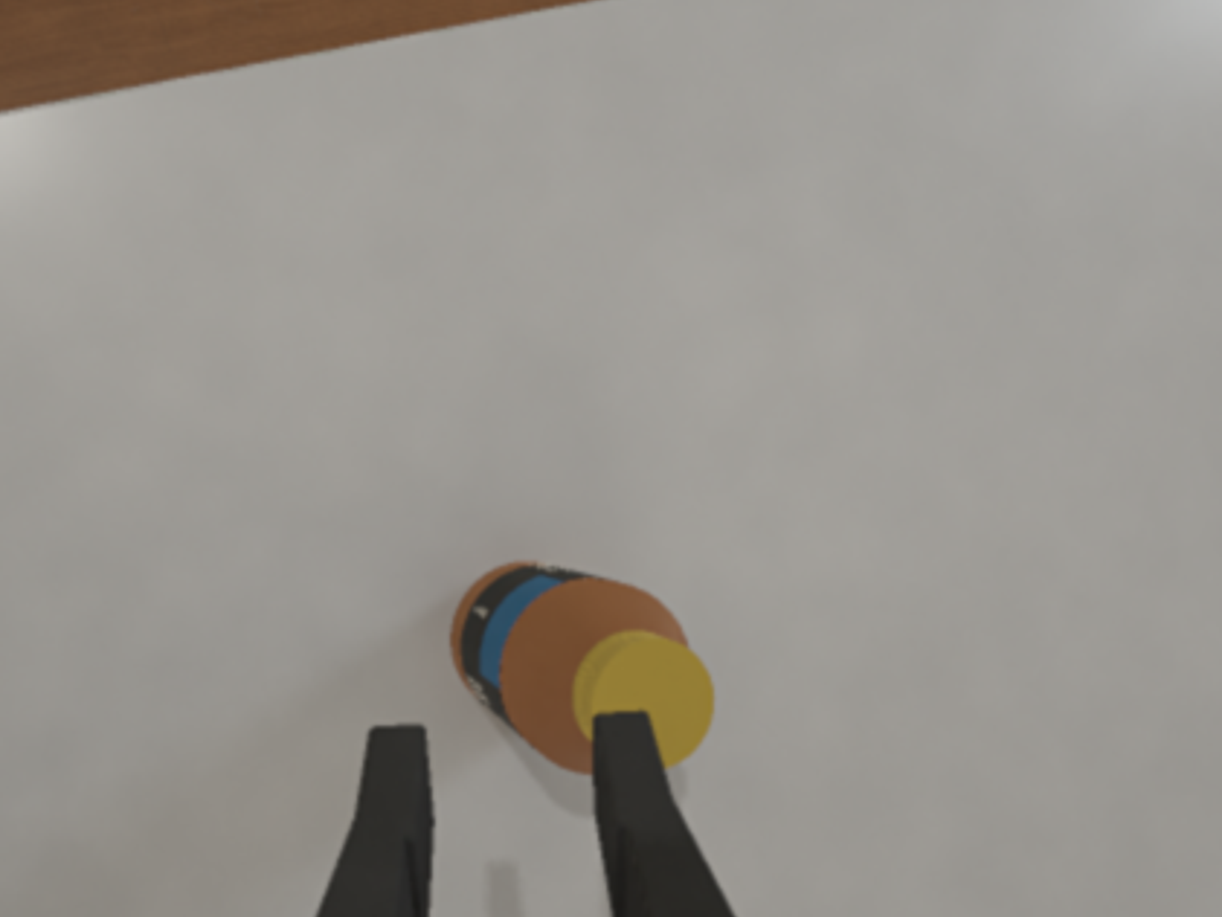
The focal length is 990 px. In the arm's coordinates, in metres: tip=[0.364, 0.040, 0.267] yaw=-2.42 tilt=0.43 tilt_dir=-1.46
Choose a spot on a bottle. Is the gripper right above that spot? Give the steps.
Bottle: pixel (579, 660)
Spot straight below the gripper: (367, 621)
Gap right in the picture ≈ 0.039 m
Gap up in the picture ≈ -0.001 m
Picture right, in the arm's axes = (cos(yaw), sin(yaw)) = (cos(-2.42), sin(-2.42)) = (-0.751, -0.661)
Picture up, in the arm's axes = (-sin(yaw), cos(yaw)) = (0.661, -0.751)
Move = gap right × picture right + gap up × picture up = 0.039 × (-0.751, -0.661) + (-0.001) × (0.661, -0.751) = (-0.030, -0.025) m
Goal = tip + move = (0.364, 0.040) + (-0.030, -0.025) = (0.334, 0.015) m
Length of the move = √((-0.030)² + (-0.025)²) = 0.039 m
Lined up (within 0.02 m)? 0.039 ≥ 0.02, so no
